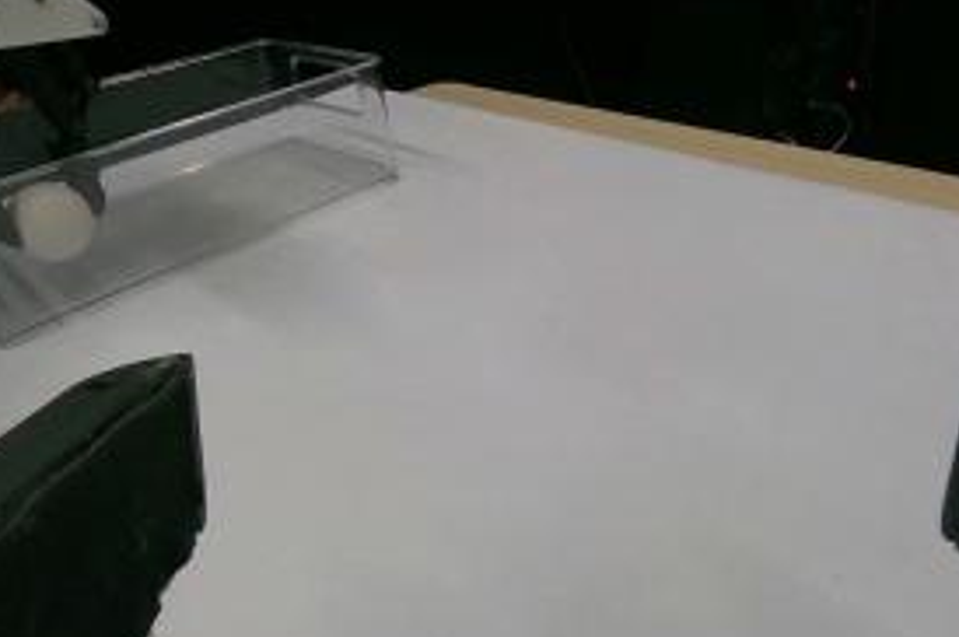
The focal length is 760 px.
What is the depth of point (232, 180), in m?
0.465
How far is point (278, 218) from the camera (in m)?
0.460
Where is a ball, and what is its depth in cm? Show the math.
Pixel: (54, 222)
Edges: (47, 184), (64, 256)
Span in the image = √((64 - 47)² + (256 - 184)²) = 74 px
True span ≈ 3.7 cm
Depth = focal length · true span / span in the image = 760 · 3.7 / 74 = 38.0 cm
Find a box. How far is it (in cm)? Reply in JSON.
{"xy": [229, 148], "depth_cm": 42.4}
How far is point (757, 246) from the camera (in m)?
0.370
